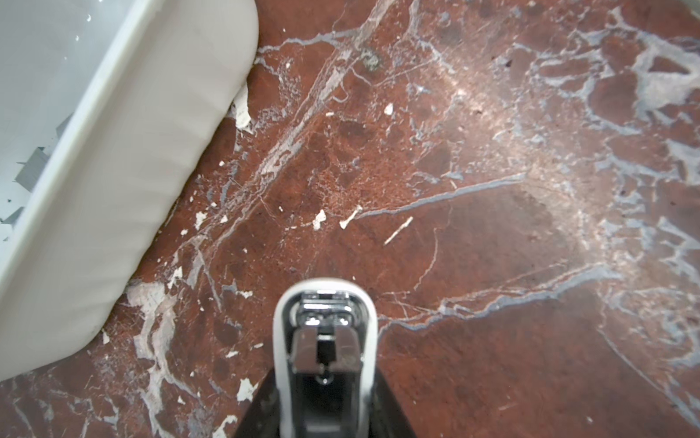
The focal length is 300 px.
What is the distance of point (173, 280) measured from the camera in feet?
0.497

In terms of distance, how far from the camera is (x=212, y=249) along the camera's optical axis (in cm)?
14.7

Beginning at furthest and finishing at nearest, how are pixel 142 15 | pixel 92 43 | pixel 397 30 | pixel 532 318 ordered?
pixel 92 43 → pixel 397 30 → pixel 532 318 → pixel 142 15

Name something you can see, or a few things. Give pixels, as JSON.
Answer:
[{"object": "small pale stapler", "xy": [324, 316]}]

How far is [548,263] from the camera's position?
112mm

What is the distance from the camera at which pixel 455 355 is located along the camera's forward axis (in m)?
0.116

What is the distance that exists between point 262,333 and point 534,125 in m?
0.139

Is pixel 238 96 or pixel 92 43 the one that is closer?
pixel 238 96

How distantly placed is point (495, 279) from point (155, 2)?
0.145m

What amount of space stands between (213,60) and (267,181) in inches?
2.13

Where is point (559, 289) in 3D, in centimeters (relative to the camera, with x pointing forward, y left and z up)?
(11.1, -7.3, -2.3)

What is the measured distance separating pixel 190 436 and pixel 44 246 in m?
0.104

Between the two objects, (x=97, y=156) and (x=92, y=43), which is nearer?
(x=97, y=156)

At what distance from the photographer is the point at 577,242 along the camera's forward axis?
0.364 feet

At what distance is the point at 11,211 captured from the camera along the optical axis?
0.608 feet

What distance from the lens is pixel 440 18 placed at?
13.1cm

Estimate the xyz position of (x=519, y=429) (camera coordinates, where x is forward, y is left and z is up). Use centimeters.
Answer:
(10.9, -5.8, -6.8)

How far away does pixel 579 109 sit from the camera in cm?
11.5
